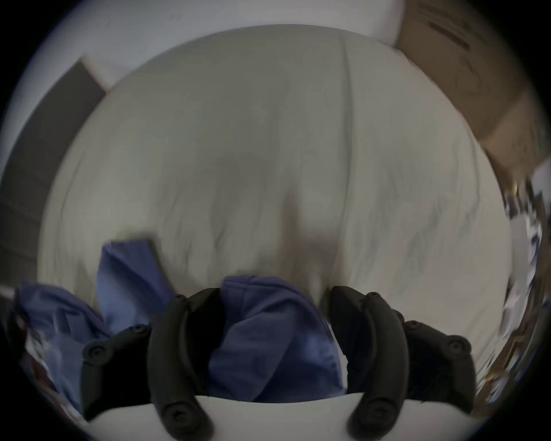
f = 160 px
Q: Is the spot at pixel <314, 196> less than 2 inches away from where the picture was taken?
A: no
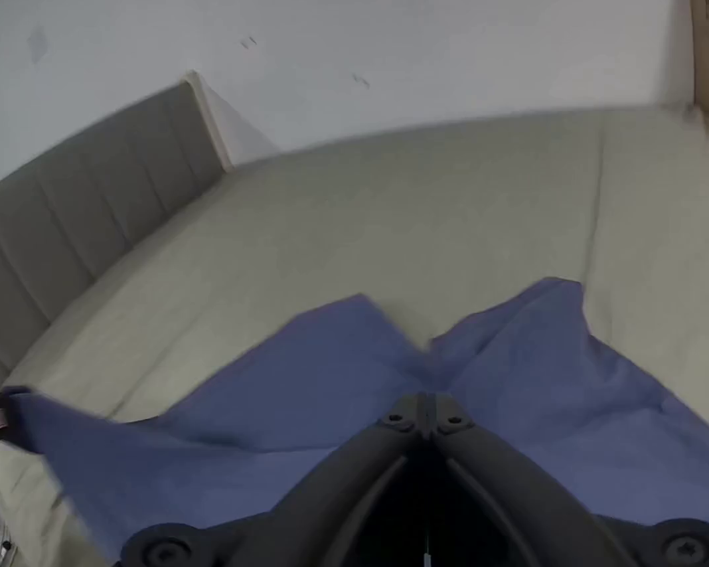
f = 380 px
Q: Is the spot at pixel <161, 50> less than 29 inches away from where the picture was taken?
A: no
